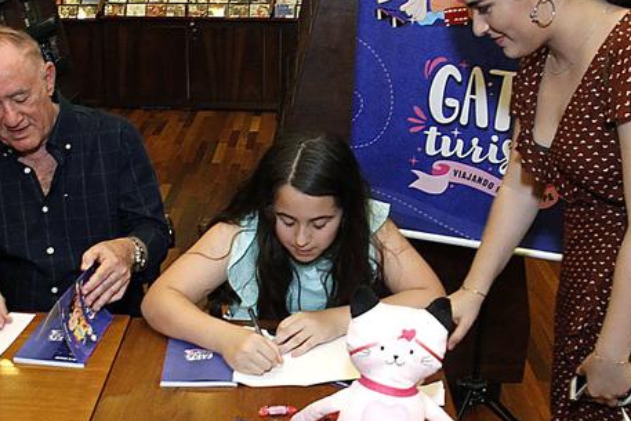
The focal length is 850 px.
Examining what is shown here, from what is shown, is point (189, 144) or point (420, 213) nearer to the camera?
point (420, 213)

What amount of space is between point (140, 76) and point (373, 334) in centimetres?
649

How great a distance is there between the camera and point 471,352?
3.00m

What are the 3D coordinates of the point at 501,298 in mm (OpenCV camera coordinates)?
(632, 301, 2903)

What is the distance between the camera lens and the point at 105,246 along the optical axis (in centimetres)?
186

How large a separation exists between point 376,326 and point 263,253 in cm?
65

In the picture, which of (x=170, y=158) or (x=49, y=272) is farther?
(x=170, y=158)

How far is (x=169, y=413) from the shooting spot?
1.42 meters

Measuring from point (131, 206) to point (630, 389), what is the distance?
126 cm

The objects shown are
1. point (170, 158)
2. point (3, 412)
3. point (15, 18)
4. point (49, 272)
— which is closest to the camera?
point (3, 412)

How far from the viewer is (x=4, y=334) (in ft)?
5.48

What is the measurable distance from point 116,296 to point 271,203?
382 millimetres

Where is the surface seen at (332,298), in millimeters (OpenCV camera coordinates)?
(35, 190, 1822)

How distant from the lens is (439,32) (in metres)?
2.22

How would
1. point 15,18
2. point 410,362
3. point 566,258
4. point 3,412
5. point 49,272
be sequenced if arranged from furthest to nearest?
point 15,18 > point 49,272 > point 566,258 > point 3,412 > point 410,362

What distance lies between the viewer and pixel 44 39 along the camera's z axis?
19.0 ft

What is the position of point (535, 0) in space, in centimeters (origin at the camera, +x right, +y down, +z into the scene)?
(37, -36, 148)

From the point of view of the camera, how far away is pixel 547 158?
5.30 feet

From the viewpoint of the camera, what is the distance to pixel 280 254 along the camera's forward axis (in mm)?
1808

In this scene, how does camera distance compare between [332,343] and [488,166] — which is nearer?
[332,343]

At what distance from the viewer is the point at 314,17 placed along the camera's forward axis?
8.53 ft

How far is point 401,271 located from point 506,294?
1.19 metres

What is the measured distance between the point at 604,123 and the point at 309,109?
1.30 m
